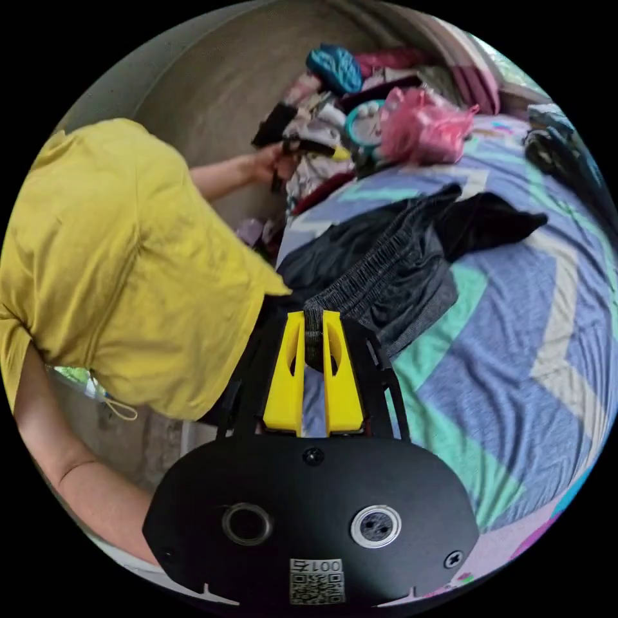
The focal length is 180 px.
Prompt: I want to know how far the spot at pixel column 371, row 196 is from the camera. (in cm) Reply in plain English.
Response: It's roughly 46.5cm from the lens.

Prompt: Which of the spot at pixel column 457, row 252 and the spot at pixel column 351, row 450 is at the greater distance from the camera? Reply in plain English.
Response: The farther one is the spot at pixel column 457, row 252.

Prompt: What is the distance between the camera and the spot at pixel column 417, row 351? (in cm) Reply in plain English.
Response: Its depth is about 21.9cm.

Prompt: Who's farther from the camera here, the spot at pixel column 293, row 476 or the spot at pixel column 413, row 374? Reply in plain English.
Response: The spot at pixel column 413, row 374 is further away.

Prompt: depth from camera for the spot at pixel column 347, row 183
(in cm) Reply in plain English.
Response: 62.4cm.

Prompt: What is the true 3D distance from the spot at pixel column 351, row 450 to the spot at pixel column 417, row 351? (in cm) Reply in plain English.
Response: My estimate is 21.9cm.

